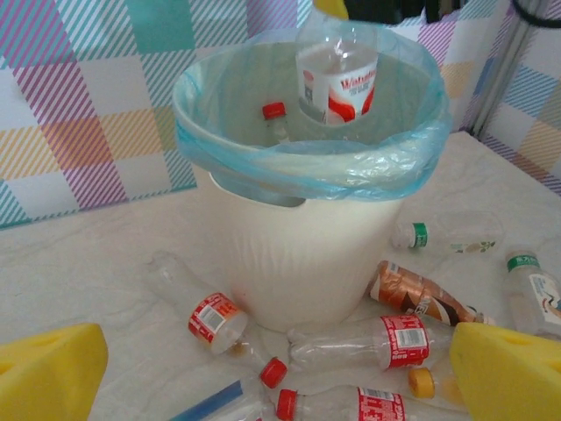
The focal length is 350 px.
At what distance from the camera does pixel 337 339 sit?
41.1 centimetres

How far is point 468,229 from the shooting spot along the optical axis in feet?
1.767

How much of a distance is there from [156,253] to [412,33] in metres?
0.624

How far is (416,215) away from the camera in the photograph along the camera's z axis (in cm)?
63.5

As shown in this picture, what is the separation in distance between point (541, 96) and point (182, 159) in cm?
77.8

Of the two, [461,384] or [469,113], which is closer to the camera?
[461,384]

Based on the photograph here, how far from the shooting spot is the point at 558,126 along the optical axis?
2.377 feet

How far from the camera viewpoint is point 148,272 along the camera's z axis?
1.620 ft

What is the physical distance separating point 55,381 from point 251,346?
0.400 m

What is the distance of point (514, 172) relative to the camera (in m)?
0.737

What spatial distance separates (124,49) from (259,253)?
39.5 centimetres

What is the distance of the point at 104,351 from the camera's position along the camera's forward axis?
94mm

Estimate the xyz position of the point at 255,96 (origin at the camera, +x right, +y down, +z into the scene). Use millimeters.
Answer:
(-26, -151, 449)

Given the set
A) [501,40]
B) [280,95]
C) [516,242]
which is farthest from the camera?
[501,40]

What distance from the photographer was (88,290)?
0.509 metres

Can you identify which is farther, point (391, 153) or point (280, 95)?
point (280, 95)

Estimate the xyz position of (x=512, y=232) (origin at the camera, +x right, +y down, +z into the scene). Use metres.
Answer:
(0.420, 0.038, 0.605)

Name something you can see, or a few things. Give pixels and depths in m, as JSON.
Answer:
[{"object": "blue bag", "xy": [386, 162], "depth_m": 0.258}, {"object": "red-and-white labelled bottle", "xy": [337, 74], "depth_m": 0.286}, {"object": "red-capped bottle", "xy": [274, 110], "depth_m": 0.455}]
